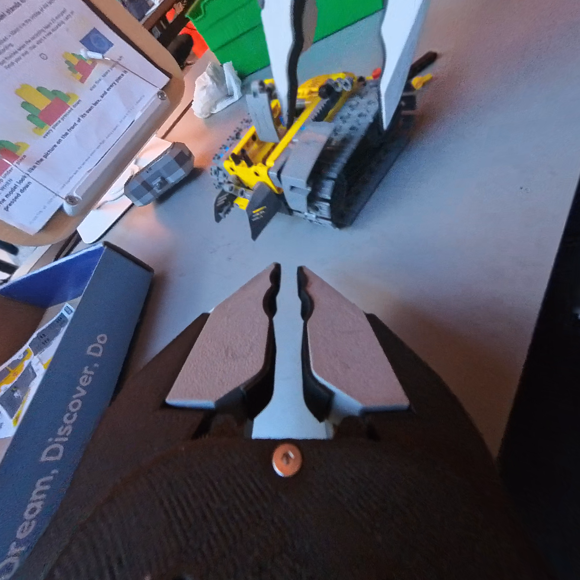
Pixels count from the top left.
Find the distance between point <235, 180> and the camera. Around 19.9 cm.
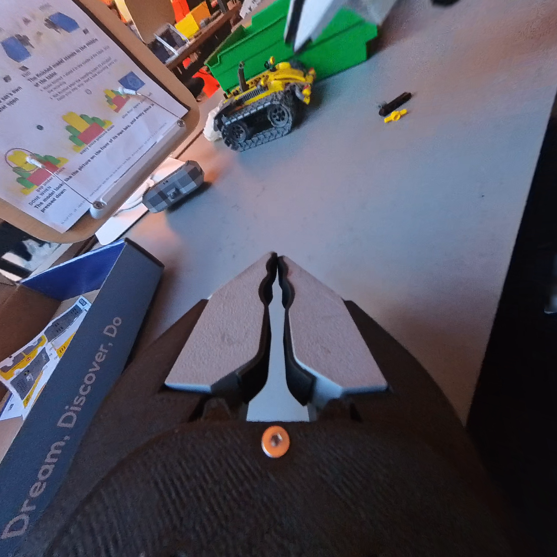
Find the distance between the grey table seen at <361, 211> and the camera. Around 21.9 cm.
